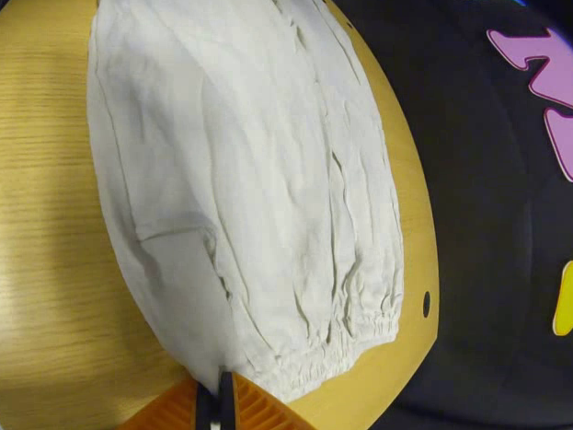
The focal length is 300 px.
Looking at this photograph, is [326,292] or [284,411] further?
[326,292]

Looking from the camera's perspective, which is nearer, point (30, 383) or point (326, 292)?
point (30, 383)

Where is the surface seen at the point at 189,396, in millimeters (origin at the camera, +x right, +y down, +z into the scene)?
(-37, 87, 98)

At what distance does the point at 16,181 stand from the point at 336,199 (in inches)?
9.40

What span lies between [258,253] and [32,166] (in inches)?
5.26

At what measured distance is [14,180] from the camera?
0.277 ft

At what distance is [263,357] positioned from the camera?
16.3 centimetres

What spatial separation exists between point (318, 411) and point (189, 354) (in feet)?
0.64

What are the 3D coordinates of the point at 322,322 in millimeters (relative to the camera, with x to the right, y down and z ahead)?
(32, 92, 215)

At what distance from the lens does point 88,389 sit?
3.58 inches

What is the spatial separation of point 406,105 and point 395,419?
0.88 metres

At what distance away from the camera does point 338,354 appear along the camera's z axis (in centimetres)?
23.1

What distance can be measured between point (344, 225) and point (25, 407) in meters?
0.28

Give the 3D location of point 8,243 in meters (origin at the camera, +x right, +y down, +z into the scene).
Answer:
(-0.111, 0.010, 0.079)

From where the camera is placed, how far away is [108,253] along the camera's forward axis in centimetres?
11.4

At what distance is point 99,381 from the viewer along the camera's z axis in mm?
96

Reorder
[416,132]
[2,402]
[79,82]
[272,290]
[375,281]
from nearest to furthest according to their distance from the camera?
1. [2,402]
2. [79,82]
3. [272,290]
4. [375,281]
5. [416,132]

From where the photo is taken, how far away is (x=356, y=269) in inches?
10.78

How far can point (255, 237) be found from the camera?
17.2cm

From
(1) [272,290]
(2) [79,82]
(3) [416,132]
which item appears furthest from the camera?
(3) [416,132]

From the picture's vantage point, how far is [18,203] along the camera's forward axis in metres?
0.09

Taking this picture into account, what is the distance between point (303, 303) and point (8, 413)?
0.651ft
